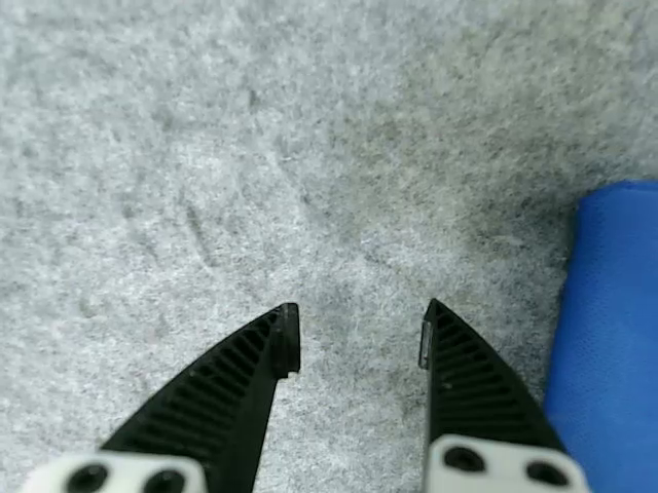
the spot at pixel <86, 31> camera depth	114 mm.
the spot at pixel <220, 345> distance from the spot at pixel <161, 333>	59 mm.
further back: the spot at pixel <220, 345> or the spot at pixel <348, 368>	The spot at pixel <348, 368>.
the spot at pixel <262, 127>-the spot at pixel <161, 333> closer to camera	The spot at pixel <262, 127>.
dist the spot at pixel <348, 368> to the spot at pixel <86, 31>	129 mm.
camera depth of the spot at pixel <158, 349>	161 mm.
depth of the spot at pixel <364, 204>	139 mm.
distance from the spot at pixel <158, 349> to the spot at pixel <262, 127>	86 mm.
